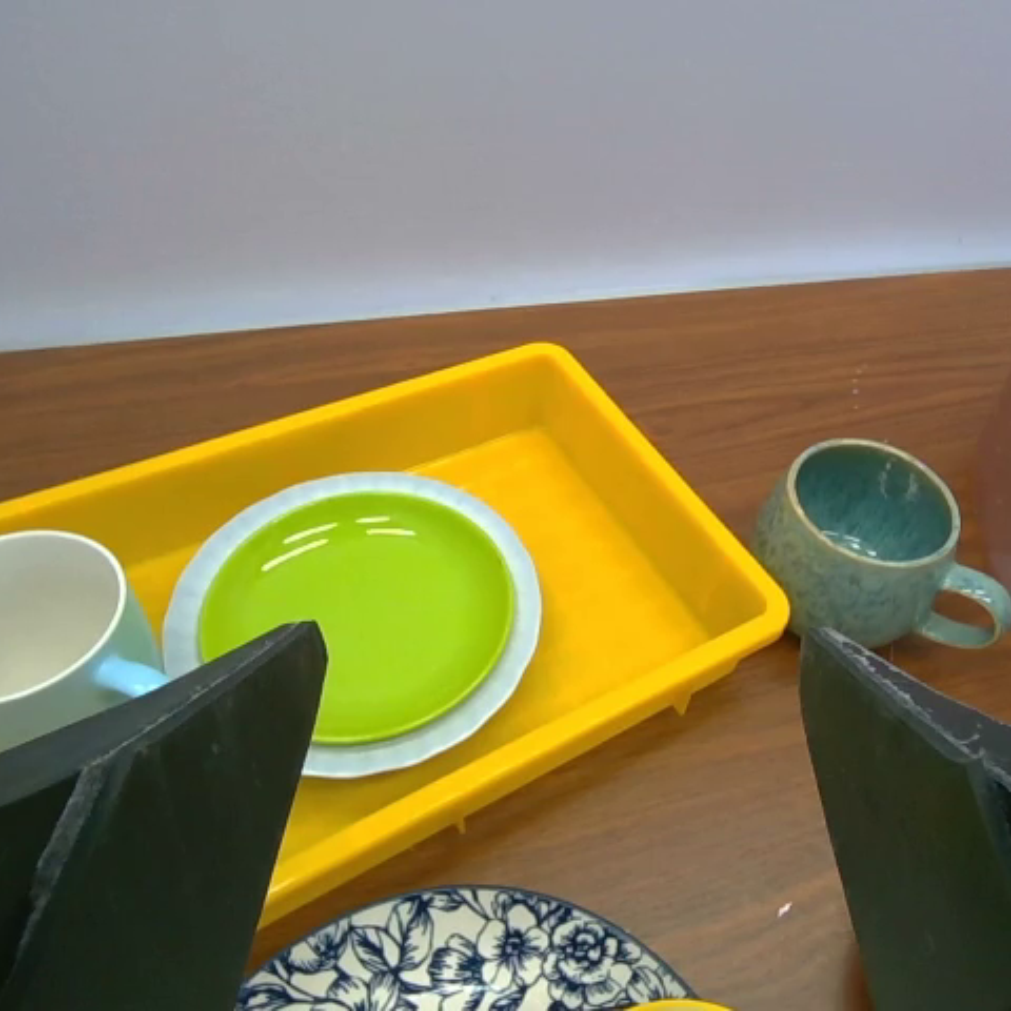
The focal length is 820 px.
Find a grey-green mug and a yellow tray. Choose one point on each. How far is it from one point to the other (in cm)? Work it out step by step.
Grey-green mug: pixel (858, 525), depth ≈ 49.7 cm
Yellow tray: pixel (658, 599), depth ≈ 47.8 cm
Gap across the image ≈ 13.0 cm
Depth gap = 49.7 - 47.8 = 1.9 cm
Straight-line distance = √(gap across the image² + depth gap²) = √(13.0² + 1.9²) = 13.1 cm
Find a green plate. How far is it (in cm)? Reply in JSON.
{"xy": [405, 588], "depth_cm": 43.7}
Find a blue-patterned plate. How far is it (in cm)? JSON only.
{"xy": [443, 948], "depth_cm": 30.1}
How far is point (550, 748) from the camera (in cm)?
34.9
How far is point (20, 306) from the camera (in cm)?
57.2
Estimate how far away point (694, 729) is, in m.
0.428
